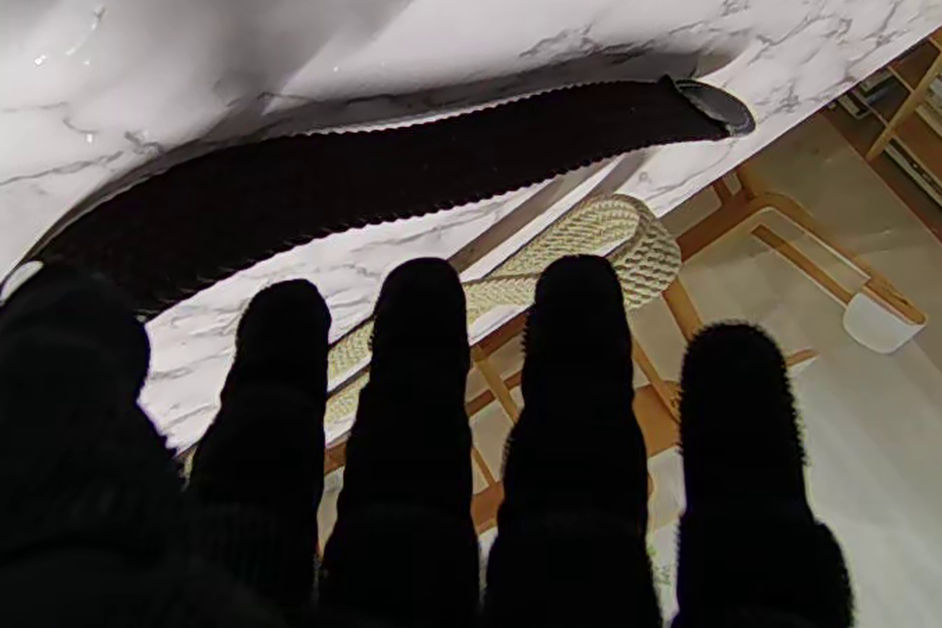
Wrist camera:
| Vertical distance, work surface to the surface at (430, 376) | 80 millimetres |
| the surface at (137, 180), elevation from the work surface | 0 millimetres |
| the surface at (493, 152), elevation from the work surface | 21 millimetres |
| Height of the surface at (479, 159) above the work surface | 22 millimetres |
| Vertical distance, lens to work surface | 104 millimetres |
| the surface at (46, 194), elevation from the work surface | 0 millimetres |
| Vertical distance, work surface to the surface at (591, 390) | 95 millimetres |
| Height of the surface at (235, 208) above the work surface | 19 millimetres |
